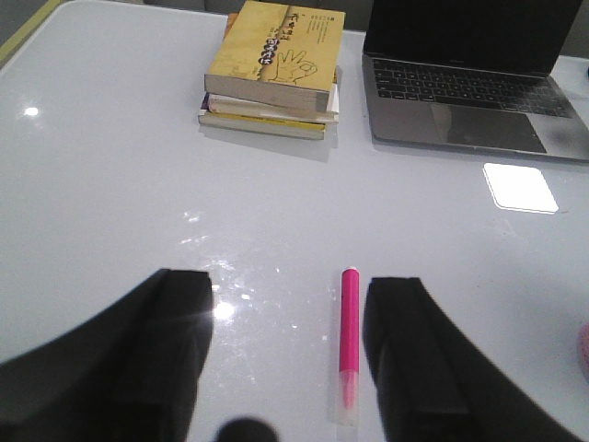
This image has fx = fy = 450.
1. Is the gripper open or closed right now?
It's open.
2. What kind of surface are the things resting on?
A shiny white tabletop.
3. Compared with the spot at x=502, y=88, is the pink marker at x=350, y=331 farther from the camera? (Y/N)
N
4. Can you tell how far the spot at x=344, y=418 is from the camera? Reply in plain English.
32.9 cm, roughly.
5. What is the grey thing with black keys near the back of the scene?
It's an open laptop.
